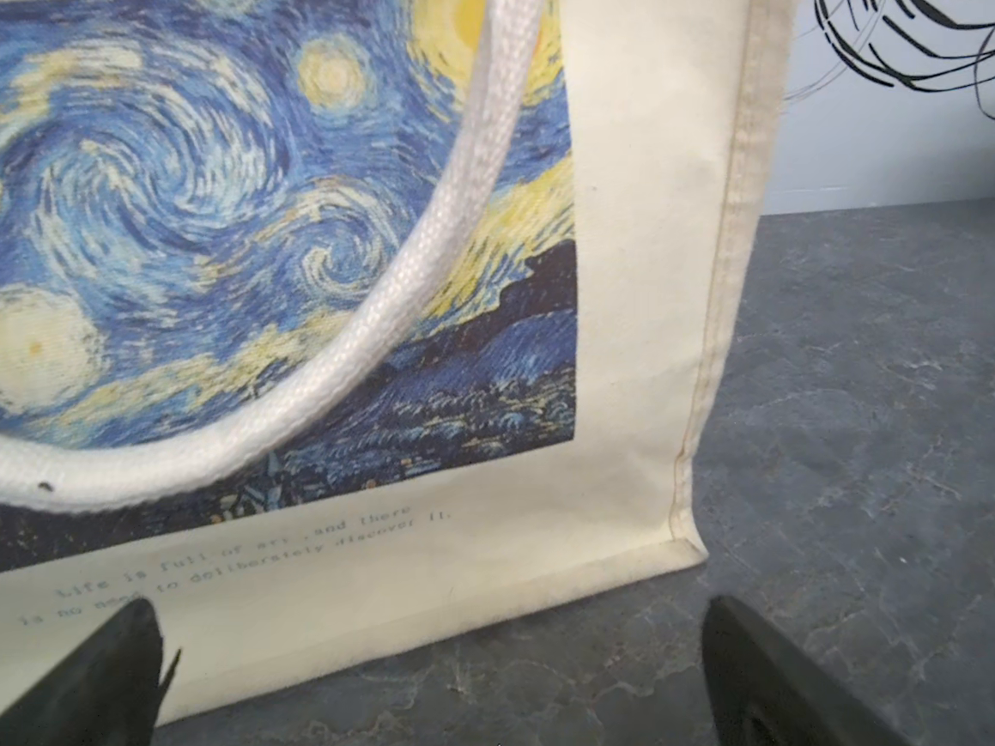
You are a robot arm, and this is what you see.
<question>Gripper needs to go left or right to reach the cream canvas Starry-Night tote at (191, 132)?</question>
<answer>My answer: left.</answer>
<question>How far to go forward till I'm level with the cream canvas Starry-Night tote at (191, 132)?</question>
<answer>Roughly 0.084 m ahead of the tips.</answer>
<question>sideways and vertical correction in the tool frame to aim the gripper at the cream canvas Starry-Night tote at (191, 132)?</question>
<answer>Go 0.060 m left and 0.056 m up.</answer>
